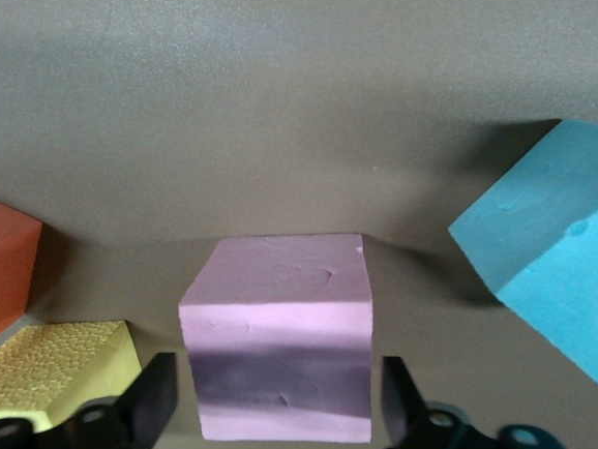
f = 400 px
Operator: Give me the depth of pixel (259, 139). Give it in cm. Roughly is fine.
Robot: 17 cm
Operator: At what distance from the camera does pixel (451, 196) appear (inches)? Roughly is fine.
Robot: 7 in
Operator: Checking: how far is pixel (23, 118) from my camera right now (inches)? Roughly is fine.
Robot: 7 in
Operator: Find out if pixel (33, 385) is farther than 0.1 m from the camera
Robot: yes
